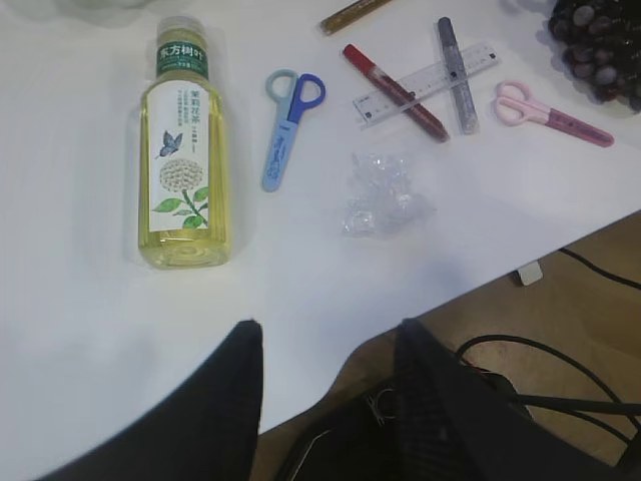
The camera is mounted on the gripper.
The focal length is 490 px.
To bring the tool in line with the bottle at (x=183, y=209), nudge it left.
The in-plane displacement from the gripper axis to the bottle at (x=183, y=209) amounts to 9.6 cm to the left and 3.7 cm down.
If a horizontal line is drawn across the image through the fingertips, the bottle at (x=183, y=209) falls above it.
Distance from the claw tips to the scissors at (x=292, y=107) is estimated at 34.7 cm.
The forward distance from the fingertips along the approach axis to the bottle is 21.0 cm.
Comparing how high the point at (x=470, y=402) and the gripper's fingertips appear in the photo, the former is lower.
